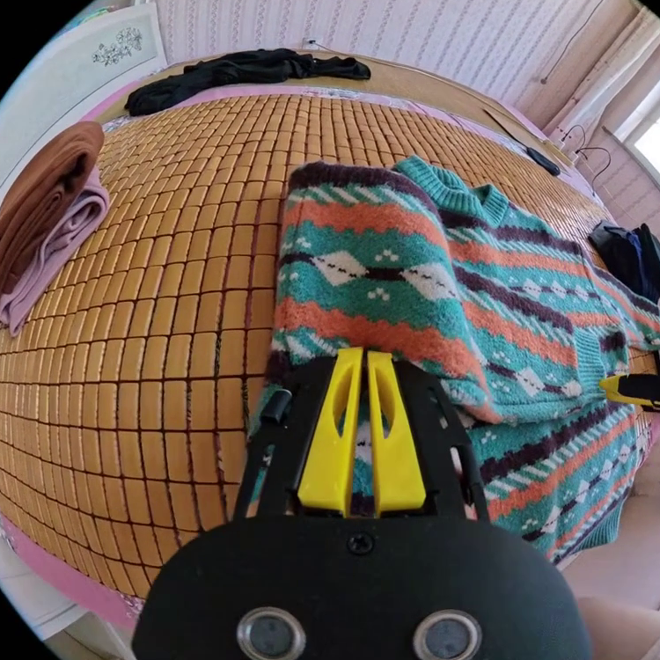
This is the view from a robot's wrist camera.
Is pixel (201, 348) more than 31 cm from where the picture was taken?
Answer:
no
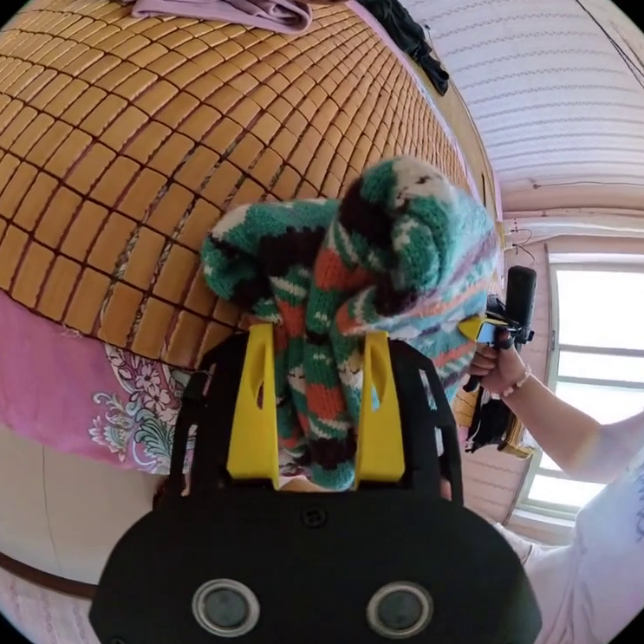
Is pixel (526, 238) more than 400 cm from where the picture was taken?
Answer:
no
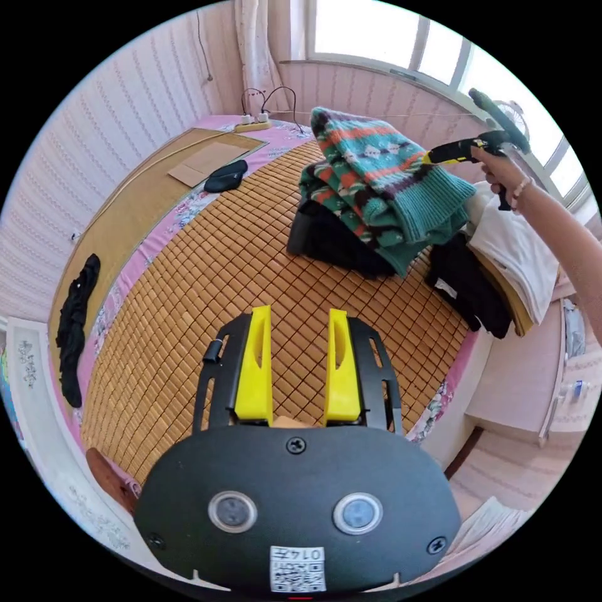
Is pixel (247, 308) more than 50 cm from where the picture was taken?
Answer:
no
